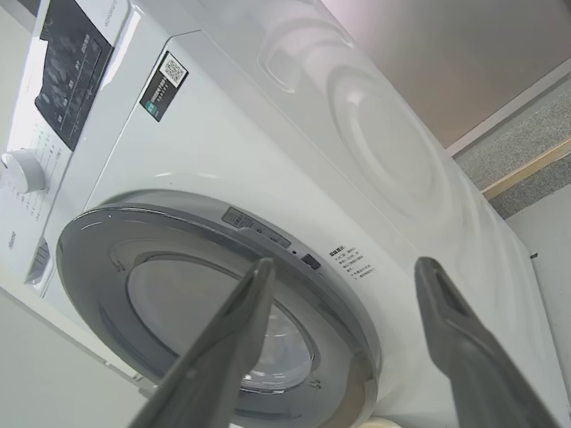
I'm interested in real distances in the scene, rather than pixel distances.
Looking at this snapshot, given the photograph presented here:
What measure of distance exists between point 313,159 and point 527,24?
1.04m

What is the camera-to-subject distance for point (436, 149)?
0.64 m

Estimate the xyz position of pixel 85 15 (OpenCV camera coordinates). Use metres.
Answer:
(-0.192, -0.193, 0.370)

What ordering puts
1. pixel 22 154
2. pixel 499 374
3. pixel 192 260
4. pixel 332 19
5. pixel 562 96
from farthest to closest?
pixel 562 96 > pixel 332 19 > pixel 22 154 > pixel 192 260 > pixel 499 374

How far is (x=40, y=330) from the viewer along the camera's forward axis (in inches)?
69.57

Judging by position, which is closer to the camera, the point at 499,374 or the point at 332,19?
the point at 499,374

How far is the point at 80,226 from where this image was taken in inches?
18.08

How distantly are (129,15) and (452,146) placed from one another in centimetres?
109.0

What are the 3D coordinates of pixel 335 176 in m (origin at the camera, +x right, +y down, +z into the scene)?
(0.053, -0.040, 0.370)

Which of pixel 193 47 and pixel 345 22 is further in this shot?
pixel 345 22

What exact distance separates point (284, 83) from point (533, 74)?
3.362ft

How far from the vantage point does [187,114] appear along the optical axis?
0.36 m

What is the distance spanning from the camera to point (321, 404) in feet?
1.61

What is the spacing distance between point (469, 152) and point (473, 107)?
6.28 inches

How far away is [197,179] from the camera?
0.40 metres

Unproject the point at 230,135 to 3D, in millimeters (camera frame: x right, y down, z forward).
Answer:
(-52, -76, 351)

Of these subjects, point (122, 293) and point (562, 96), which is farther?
point (562, 96)

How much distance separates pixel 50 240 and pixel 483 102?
1.20m

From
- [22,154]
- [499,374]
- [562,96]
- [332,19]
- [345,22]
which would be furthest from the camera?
[345,22]

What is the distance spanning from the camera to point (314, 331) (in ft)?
1.35

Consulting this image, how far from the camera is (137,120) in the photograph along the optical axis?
0.40 metres

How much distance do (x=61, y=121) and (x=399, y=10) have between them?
1.00m

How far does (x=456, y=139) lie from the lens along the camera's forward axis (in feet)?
3.82
